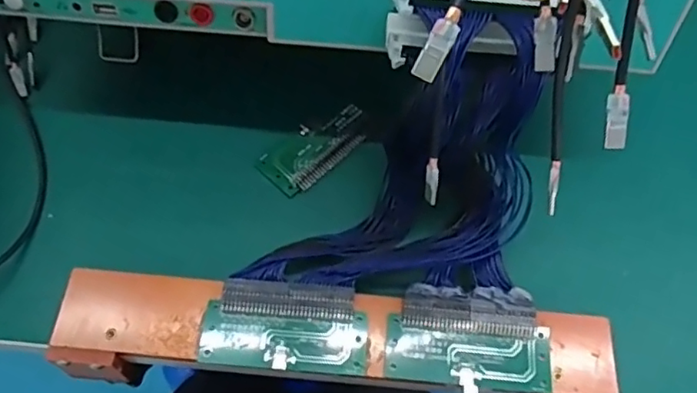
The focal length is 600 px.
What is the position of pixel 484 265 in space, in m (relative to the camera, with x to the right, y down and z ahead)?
(0.086, 0.044, 0.383)

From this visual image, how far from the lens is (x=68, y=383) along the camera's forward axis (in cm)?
142.5

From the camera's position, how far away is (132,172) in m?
0.431

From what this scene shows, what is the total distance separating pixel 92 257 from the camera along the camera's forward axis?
1.342 feet

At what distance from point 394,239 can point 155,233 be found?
6.60 inches

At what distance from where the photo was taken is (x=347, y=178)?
42.4 cm

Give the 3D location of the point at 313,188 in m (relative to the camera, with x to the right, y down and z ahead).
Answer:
(-0.025, -0.006, 0.421)

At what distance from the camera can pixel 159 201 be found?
428mm

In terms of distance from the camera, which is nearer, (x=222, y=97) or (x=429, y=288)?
(x=429, y=288)

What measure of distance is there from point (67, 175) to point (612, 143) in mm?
351

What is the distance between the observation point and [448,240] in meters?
0.393

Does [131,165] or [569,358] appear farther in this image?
[131,165]

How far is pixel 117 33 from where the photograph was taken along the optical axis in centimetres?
45.8

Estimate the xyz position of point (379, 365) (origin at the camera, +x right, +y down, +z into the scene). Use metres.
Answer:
(0.018, 0.101, 0.361)

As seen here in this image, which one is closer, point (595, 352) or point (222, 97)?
point (595, 352)

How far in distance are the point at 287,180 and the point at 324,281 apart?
8.4cm

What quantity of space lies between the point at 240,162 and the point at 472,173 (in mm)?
165

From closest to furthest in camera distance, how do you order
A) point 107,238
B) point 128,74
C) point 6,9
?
point 6,9
point 107,238
point 128,74

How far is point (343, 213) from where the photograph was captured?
0.416 m

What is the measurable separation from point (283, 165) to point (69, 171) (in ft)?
0.492

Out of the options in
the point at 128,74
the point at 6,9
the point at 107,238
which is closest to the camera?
the point at 6,9

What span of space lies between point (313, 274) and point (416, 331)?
0.073 m

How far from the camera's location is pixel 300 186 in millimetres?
420
